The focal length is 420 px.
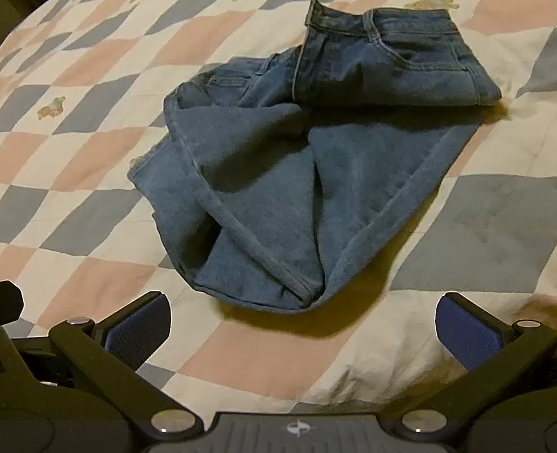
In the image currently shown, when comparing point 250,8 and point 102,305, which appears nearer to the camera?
point 102,305

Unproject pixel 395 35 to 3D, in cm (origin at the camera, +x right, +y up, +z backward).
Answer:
(13.2, 21.7, -43.3)

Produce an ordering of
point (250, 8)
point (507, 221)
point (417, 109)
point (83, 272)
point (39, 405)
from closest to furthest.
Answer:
1. point (39, 405)
2. point (507, 221)
3. point (417, 109)
4. point (83, 272)
5. point (250, 8)

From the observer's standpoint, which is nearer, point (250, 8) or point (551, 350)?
point (551, 350)

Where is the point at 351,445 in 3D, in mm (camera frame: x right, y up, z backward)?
(10, -32, -54)

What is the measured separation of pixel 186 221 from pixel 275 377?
179mm

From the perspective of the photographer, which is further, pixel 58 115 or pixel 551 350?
pixel 58 115

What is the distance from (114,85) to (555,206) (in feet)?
2.513

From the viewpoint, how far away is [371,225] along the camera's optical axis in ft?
1.279

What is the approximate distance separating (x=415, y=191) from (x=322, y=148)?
0.114 m

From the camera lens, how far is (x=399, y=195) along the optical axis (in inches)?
16.17

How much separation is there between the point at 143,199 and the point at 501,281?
0.478 metres

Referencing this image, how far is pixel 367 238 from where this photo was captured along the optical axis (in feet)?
1.262

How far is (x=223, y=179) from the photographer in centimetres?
40.6

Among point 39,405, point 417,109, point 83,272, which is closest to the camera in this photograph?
point 39,405

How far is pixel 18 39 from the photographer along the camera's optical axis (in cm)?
118.0

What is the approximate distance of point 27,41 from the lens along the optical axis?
111.8 centimetres

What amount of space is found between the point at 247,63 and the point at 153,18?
388 millimetres

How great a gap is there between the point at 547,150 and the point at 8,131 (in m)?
1.033

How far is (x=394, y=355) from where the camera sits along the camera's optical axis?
37.1 cm

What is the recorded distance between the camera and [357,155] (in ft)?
1.411

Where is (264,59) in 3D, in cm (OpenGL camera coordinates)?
(-2.2, 23.8, -57.4)

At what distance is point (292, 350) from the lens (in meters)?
0.410
